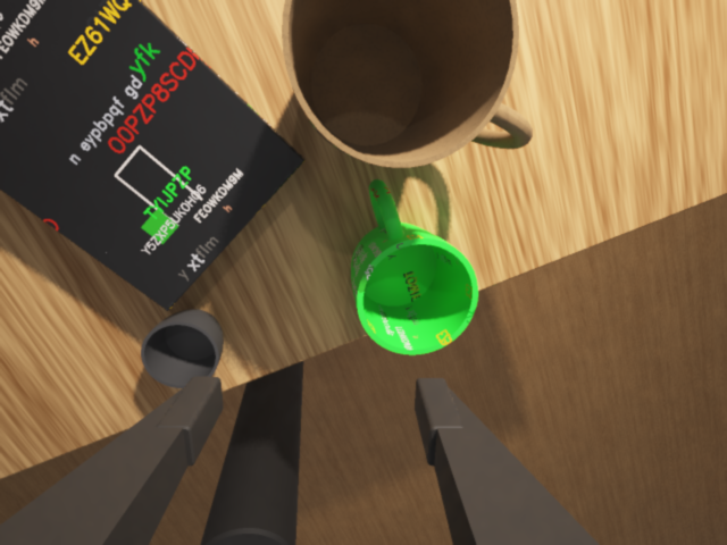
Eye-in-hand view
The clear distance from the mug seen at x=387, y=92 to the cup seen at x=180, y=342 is 15.2 cm.
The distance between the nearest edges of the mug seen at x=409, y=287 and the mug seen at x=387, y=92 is 1.3 cm.
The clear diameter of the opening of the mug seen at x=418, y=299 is 7.0 cm.
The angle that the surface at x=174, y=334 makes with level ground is 0°.
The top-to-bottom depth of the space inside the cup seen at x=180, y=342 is 3.1 cm.
